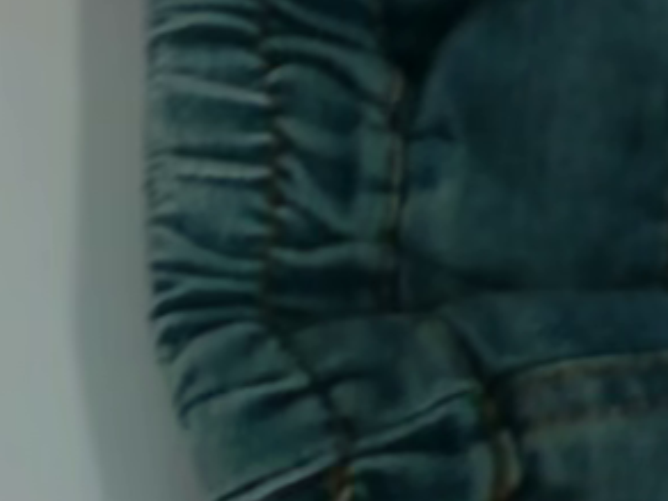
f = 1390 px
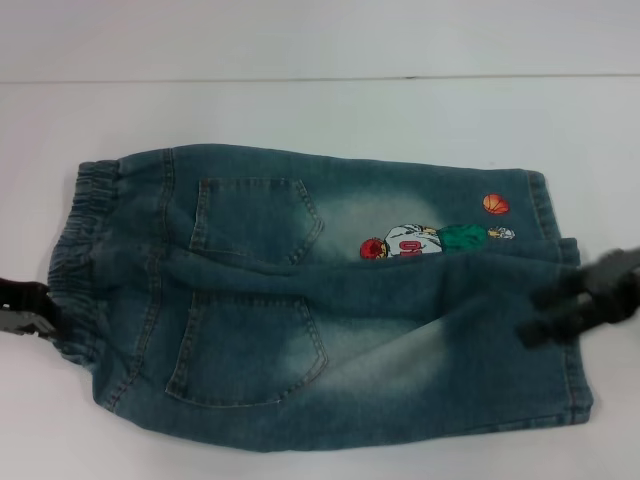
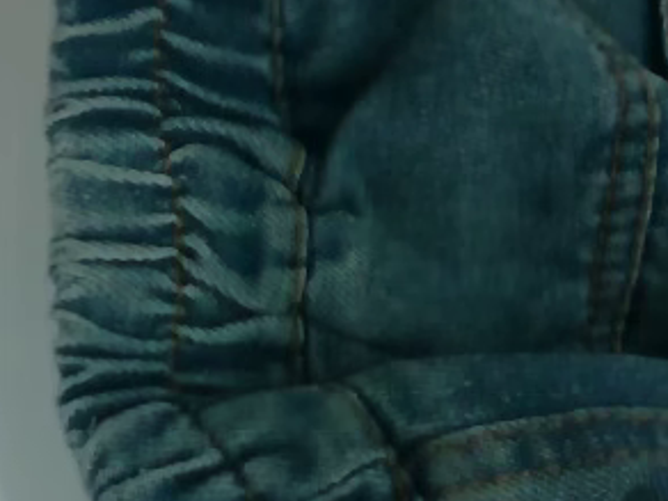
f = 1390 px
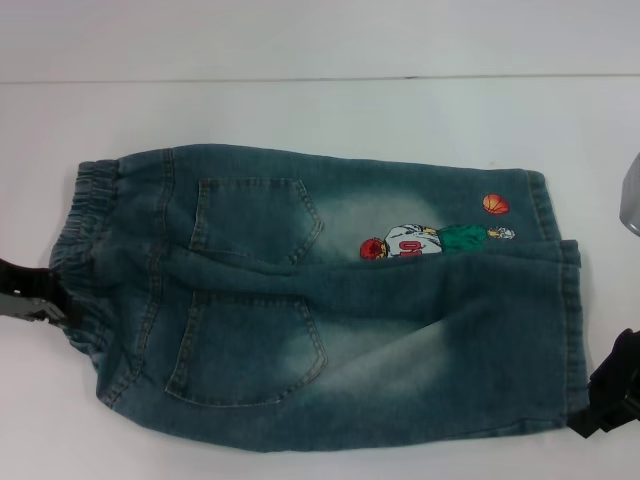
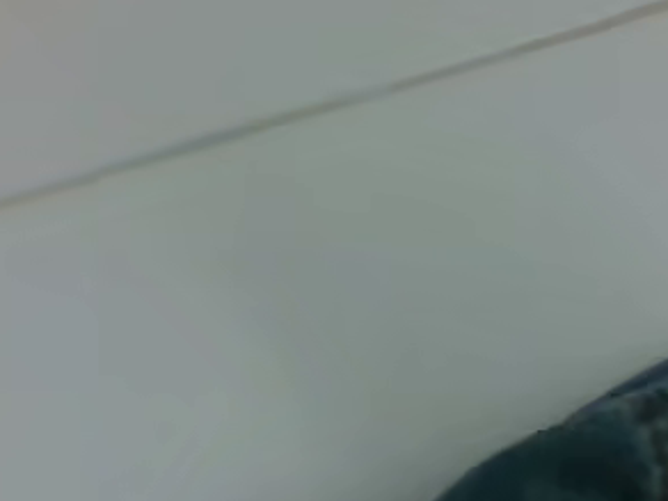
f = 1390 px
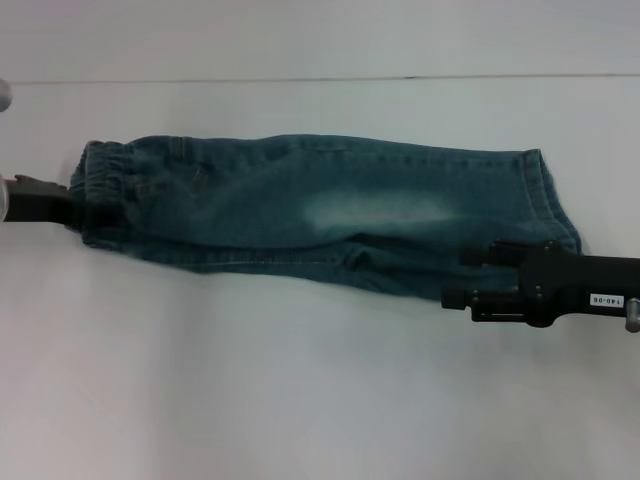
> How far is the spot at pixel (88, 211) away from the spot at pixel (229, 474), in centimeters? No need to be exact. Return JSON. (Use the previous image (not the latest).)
{"answer_cm": 8}
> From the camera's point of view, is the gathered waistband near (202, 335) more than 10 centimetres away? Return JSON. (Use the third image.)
{"answer": true}
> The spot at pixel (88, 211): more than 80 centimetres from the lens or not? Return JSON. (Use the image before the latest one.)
{"answer": false}
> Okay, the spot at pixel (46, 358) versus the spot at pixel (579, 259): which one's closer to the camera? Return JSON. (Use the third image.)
{"answer": "spot at pixel (46, 358)"}
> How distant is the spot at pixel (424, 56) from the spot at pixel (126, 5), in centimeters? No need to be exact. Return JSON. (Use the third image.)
{"answer_cm": 5}
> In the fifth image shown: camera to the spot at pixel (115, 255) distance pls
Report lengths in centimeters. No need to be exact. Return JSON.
{"answer_cm": 32}
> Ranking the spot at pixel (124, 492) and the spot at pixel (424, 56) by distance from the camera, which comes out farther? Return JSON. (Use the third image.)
{"answer": "spot at pixel (424, 56)"}
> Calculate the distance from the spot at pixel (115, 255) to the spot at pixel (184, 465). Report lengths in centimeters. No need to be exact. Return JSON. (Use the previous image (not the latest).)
{"answer_cm": 6}
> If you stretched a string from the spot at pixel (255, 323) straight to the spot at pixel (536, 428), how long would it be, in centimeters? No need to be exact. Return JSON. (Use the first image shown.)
{"answer_cm": 5}
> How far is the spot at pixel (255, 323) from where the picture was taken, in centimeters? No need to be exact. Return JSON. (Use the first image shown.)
{"answer_cm": 20}
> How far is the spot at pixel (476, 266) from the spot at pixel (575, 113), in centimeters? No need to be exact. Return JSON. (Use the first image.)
{"answer_cm": 3}
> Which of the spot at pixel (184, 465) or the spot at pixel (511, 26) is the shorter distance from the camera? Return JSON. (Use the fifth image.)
{"answer": "spot at pixel (184, 465)"}
